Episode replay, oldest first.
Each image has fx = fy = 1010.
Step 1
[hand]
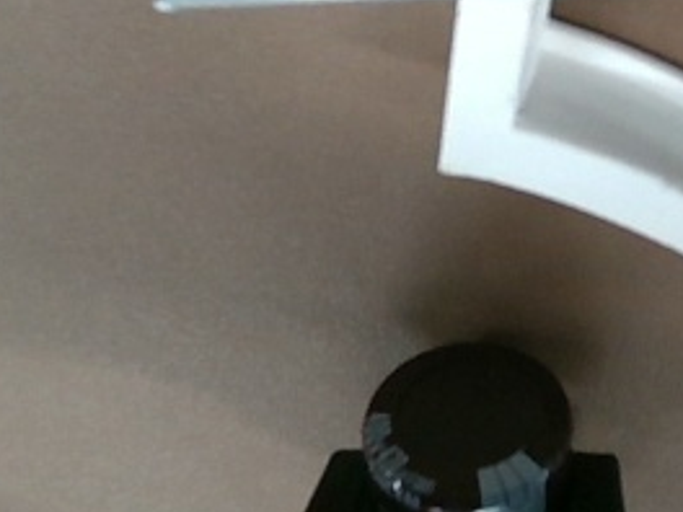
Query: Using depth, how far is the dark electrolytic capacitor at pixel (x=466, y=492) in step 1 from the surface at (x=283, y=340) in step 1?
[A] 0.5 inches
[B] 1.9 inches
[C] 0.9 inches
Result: [B]
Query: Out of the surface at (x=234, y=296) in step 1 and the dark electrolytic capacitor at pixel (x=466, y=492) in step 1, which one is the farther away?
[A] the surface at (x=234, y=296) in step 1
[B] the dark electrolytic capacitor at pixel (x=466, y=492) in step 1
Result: [A]
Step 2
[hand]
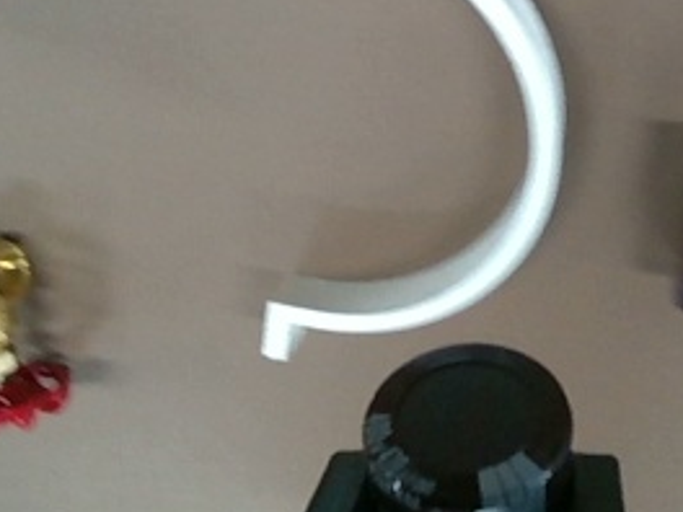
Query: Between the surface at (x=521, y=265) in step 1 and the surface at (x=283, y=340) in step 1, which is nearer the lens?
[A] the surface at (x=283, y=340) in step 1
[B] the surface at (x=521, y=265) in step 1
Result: [B]
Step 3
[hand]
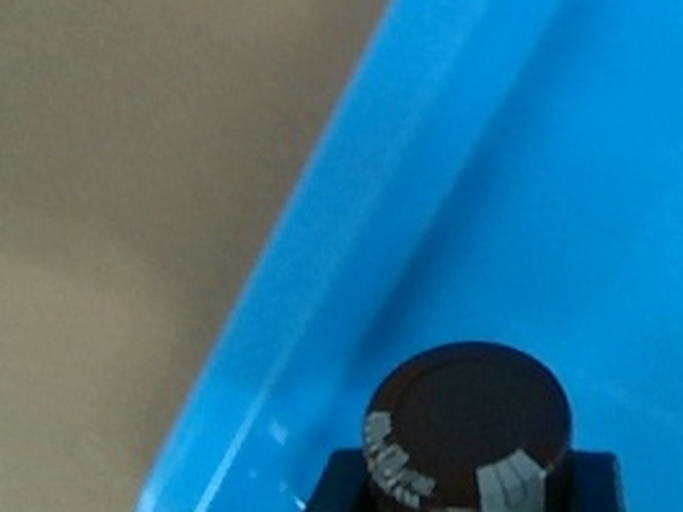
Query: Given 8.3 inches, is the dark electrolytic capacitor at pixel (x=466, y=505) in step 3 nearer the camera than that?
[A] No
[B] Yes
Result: [B]
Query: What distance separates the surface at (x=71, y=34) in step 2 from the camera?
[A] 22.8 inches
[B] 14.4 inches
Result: [B]
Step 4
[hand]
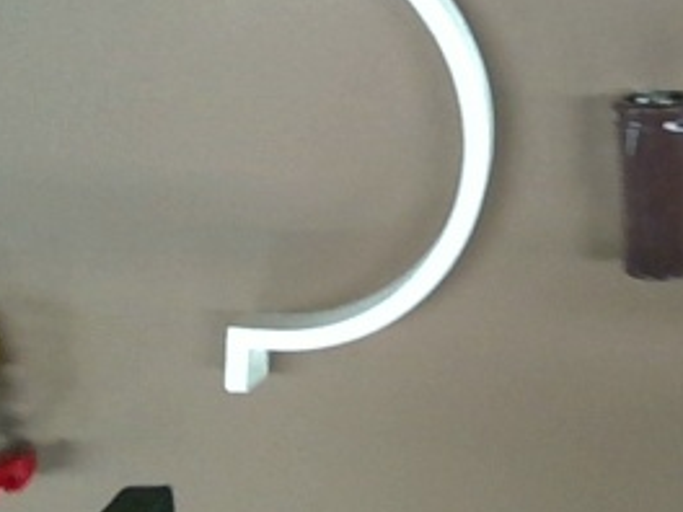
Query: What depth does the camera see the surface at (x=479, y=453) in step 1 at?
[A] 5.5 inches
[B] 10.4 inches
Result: [A]
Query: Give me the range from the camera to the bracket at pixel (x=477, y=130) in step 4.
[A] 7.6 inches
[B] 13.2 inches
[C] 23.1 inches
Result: [B]
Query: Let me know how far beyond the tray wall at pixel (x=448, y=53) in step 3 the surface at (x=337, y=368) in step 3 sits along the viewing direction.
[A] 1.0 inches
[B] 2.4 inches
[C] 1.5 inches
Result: [B]
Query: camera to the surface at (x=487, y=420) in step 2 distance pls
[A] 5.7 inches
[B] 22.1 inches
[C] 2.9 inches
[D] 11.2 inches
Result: [A]
